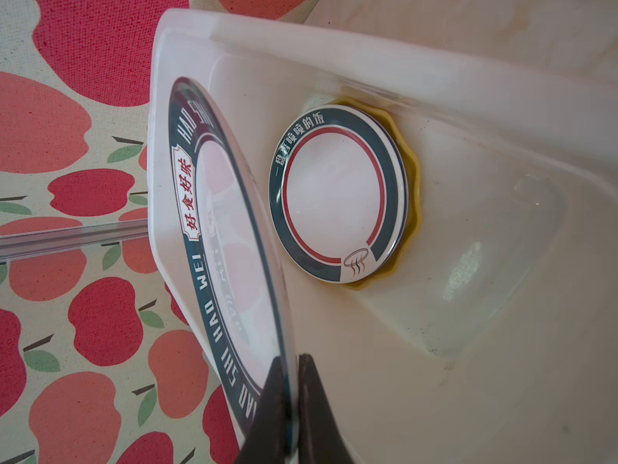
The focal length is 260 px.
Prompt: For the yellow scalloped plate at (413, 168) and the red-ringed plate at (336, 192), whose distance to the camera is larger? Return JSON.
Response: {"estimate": "red-ringed plate"}

